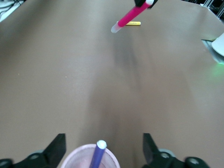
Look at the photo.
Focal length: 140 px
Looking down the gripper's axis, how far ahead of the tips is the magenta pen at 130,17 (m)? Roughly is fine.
0.17 metres
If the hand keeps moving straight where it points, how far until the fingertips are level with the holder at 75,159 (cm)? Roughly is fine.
5 centimetres
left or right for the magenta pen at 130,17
right
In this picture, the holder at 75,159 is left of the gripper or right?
left
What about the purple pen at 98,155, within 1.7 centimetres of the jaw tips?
no
